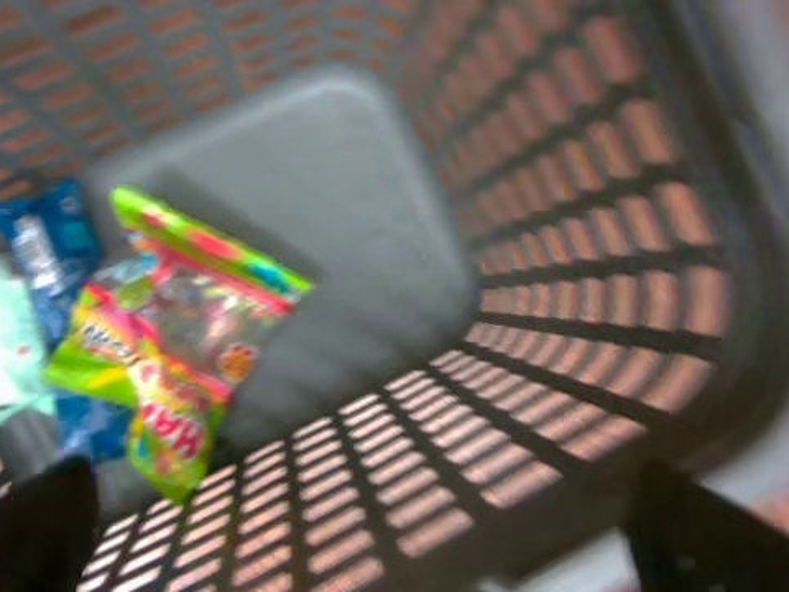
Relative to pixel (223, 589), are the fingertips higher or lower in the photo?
Higher
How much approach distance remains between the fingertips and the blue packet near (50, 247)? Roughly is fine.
Approximately 10 inches
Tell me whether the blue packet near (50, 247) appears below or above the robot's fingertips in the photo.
Above
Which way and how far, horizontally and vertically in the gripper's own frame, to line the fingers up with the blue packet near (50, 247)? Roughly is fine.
Left: 8 inches / down: 2 inches
